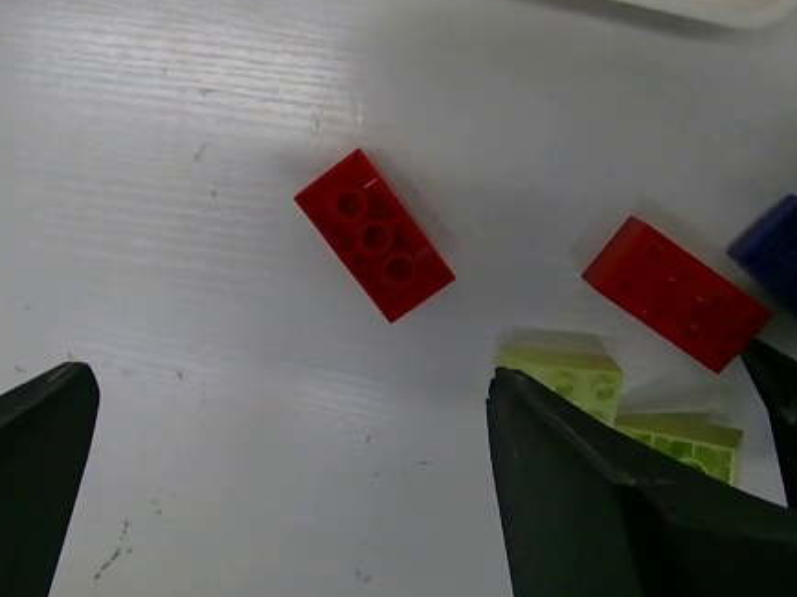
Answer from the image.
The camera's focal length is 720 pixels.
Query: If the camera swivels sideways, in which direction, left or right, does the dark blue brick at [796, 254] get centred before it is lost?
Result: right
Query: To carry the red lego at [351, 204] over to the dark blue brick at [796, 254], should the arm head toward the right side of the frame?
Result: yes
